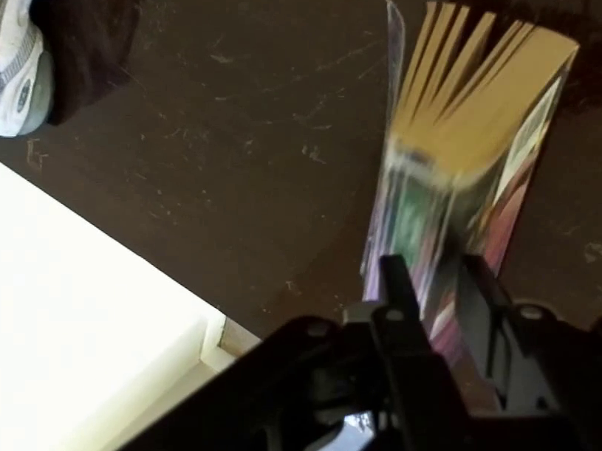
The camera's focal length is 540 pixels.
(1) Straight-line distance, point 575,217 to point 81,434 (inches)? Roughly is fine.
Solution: 64
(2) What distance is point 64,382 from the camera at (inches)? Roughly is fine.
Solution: 55
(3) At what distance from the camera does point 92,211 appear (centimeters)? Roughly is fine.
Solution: 49
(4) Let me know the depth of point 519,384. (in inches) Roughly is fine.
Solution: 4
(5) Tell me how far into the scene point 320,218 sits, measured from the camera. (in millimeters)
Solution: 355
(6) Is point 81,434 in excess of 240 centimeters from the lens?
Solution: no
